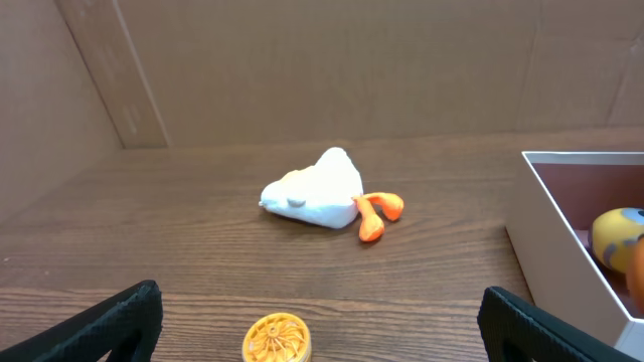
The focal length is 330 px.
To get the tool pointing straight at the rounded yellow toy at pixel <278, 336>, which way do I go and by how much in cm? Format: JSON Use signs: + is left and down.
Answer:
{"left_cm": 3.3, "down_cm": 14.2}
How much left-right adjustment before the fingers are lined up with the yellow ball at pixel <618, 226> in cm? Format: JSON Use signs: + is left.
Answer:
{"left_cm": -24.9}
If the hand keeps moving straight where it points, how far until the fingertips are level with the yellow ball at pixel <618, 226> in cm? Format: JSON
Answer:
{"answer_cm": 15.8}
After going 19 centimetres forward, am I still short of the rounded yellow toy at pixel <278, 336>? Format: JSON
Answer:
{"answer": false}
